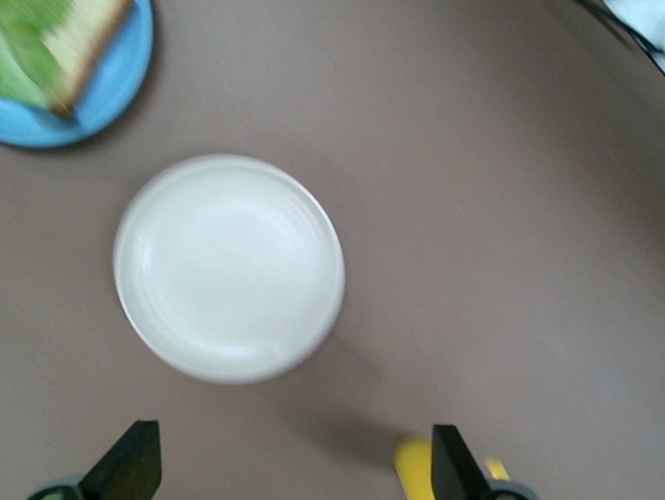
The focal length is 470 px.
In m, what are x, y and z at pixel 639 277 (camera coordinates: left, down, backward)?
(-0.307, 0.027, -0.462)

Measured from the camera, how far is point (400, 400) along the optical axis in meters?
0.460

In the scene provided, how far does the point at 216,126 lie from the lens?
1.366 ft

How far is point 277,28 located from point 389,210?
18.9 cm

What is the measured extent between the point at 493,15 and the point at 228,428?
46.1 centimetres

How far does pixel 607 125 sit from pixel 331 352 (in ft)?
1.117

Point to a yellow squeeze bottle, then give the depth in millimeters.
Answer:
[414, 490], 425 millimeters

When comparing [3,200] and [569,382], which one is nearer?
[3,200]

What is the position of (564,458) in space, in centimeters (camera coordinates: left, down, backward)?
(-24.5, 22.0, -48.0)

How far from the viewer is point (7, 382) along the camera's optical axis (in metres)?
0.431

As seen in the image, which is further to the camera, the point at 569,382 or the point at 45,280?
the point at 569,382

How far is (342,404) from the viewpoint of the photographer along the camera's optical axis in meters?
0.456

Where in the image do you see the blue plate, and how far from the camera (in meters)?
(124,76), 0.396 meters

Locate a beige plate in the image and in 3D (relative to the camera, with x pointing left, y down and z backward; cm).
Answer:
(228, 267), at (9.6, 1.6, -42.7)

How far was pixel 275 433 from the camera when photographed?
45.5 centimetres

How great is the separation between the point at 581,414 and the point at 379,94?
1.255ft

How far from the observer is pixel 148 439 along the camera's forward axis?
0.454 feet

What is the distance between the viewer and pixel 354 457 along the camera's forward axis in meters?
0.464

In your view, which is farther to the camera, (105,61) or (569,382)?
(569,382)

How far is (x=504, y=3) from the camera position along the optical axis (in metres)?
0.422
